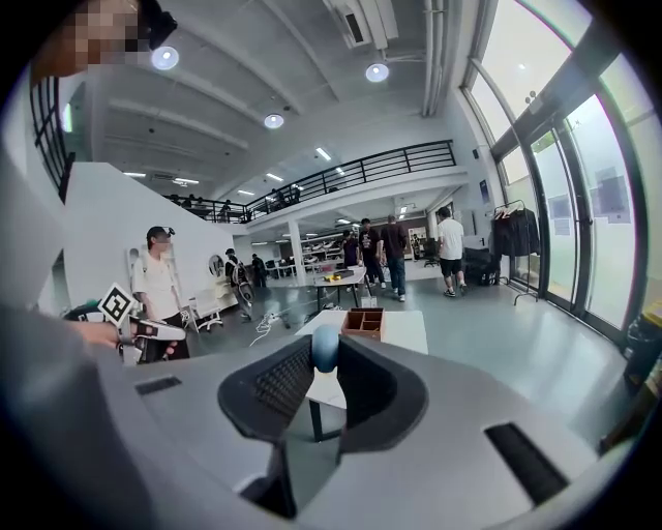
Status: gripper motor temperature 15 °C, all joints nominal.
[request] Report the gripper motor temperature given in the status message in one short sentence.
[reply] The gripper motor temperature is 15 °C.
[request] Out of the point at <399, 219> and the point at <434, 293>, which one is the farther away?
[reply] The point at <399, 219>
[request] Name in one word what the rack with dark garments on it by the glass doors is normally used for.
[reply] Hanging
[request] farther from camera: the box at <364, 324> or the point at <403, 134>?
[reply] The point at <403, 134>
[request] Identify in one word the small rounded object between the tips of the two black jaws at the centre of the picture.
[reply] Ball
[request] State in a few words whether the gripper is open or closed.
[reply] Closed around an object
